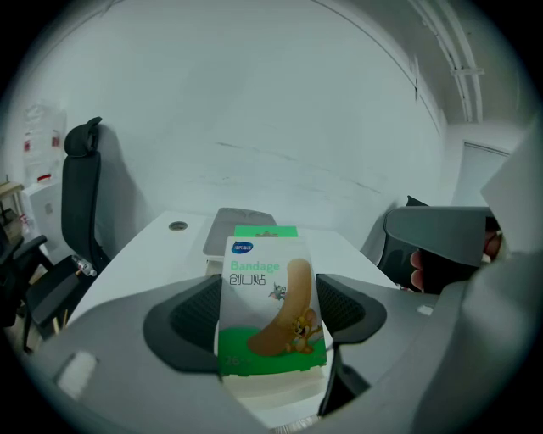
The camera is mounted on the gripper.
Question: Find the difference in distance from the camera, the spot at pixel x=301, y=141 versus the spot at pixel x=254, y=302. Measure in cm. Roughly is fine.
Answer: 42 centimeters

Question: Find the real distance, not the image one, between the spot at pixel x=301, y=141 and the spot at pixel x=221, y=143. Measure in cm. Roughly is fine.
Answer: 33 centimeters

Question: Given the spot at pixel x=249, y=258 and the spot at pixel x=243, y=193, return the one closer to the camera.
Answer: the spot at pixel x=249, y=258

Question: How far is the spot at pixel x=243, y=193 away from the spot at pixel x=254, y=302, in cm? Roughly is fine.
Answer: 50 centimeters

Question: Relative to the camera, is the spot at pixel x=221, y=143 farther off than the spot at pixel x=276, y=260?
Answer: yes

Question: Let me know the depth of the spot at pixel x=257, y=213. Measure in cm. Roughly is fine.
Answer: 47 centimeters

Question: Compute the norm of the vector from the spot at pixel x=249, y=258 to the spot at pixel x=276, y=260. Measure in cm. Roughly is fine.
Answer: 2 centimeters

